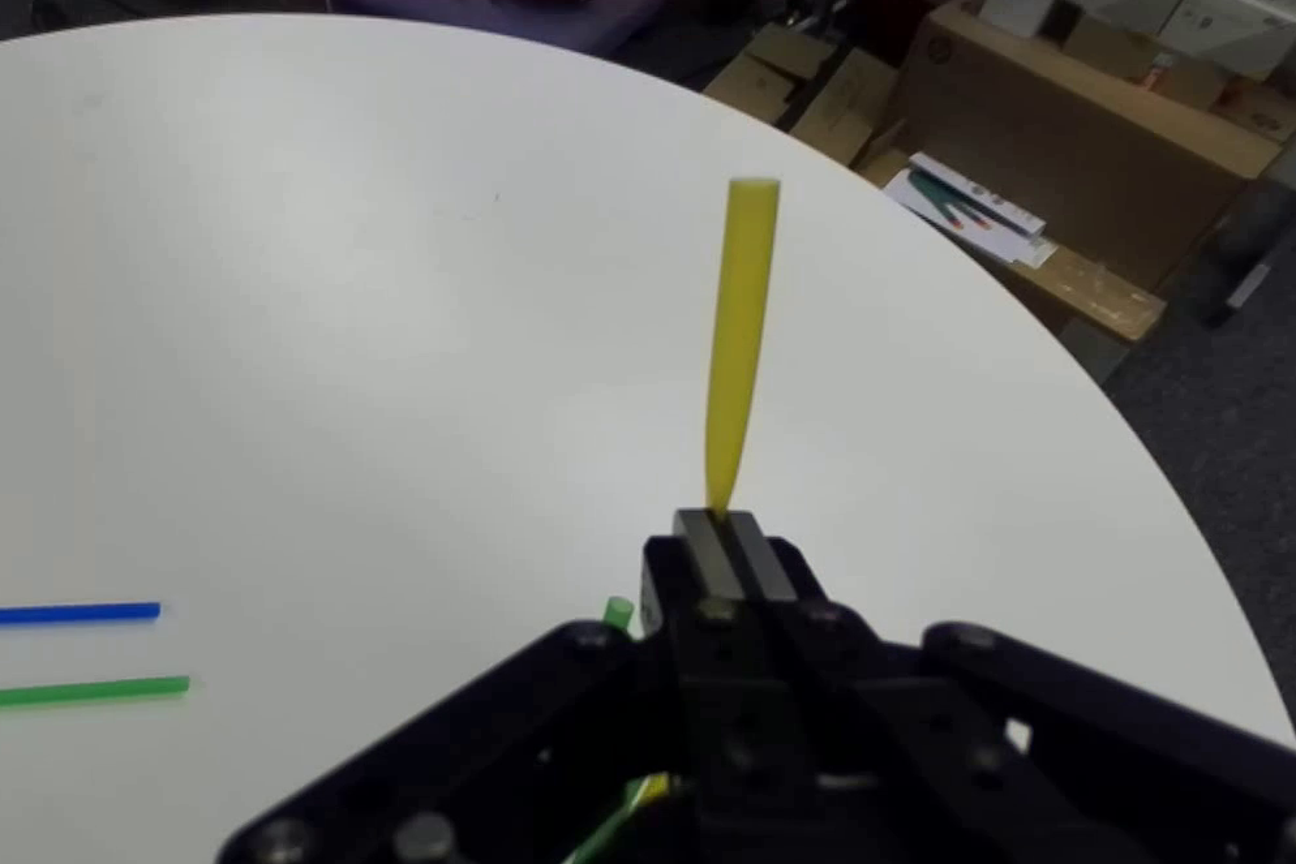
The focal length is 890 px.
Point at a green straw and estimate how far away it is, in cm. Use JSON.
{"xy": [128, 688], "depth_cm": 46.0}
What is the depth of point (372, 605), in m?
0.501
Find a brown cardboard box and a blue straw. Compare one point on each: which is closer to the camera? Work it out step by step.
Brown cardboard box: at (1119, 160), depth ≈ 153.5 cm
Blue straw: at (104, 610), depth ≈ 48.3 cm
Comparison: 48.3 < 153.5
Closer: blue straw
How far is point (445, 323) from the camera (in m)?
0.629
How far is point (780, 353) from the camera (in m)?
0.641
